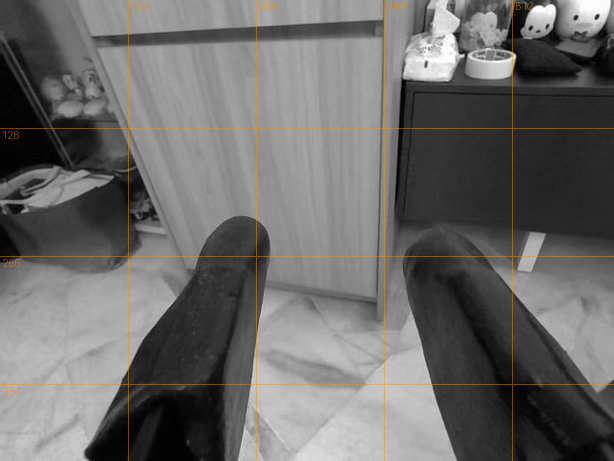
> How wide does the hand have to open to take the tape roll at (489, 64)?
The real-world width of the tape roll at (489, 64) is close to 9.0 cm.
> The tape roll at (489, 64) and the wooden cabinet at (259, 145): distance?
Between the tape roll at (489, 64) and the wooden cabinet at (259, 145), the distance is 46.9 cm.
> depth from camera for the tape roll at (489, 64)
The picture puts the tape roll at (489, 64) at a depth of 73.1 cm.
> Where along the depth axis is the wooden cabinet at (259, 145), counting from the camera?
The wooden cabinet at (259, 145) appears at a camera distance of 74.3 cm.
